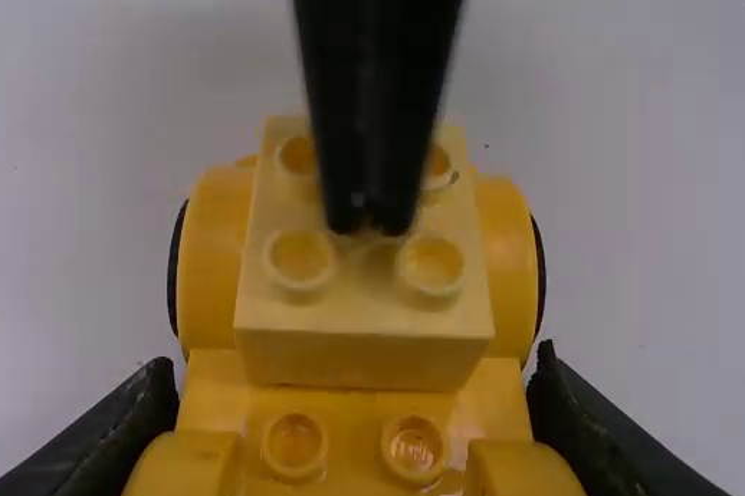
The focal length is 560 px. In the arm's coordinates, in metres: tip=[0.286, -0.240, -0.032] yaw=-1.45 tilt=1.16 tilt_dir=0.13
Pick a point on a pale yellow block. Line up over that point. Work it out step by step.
Pale yellow block: pixel (364, 342)
Going straight down, the gripper lands at: (343, 393)
Gap right in the image ≈ 0.003 m
Gap up in the image ≈ -0.004 m
Image right, in the arm's axes = (cos(yaw), sin(yaw)) = (cos(-1.45), sin(-1.45)) = (0.121, -0.993)
Image up, in the arm's axes = (-sin(yaw), cos(yaw)) = (0.993, 0.121)
Move = gap right · image right + gap up · image up = 0.003 · (0.121, -0.993) + (-0.004) · (0.993, 0.121) = (-0.004, -0.003) m
New position = tip + move = (0.286, -0.240) + (-0.004, -0.003) = (0.282, -0.243) m
Distance to move = √((-0.004)² + (-0.003)²) = 0.005 m
Lined up before moving (within 0.02 m)? 0.005 < 0.02, so yes
